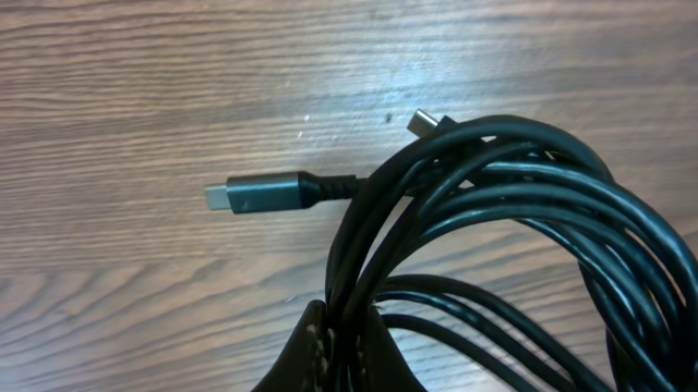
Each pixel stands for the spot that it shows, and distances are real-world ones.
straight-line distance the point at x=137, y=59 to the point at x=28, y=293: 0.165 meters
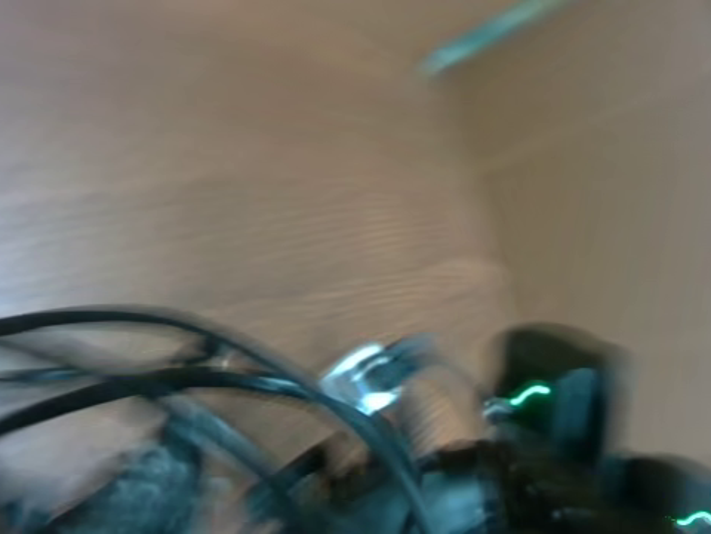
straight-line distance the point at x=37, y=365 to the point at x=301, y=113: 0.379 meters
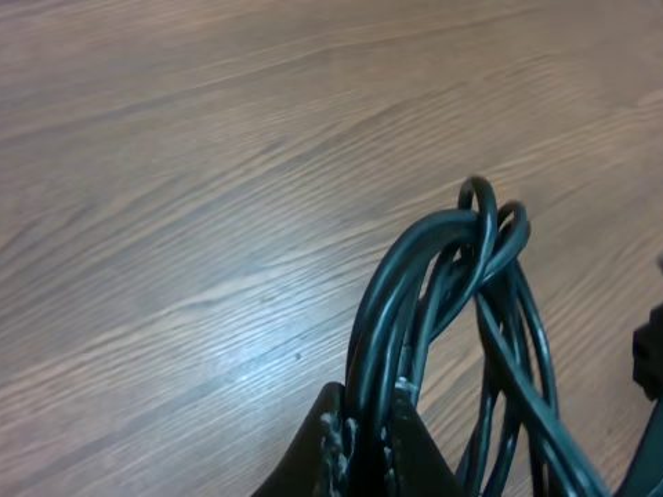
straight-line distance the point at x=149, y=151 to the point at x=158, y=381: 0.220 meters
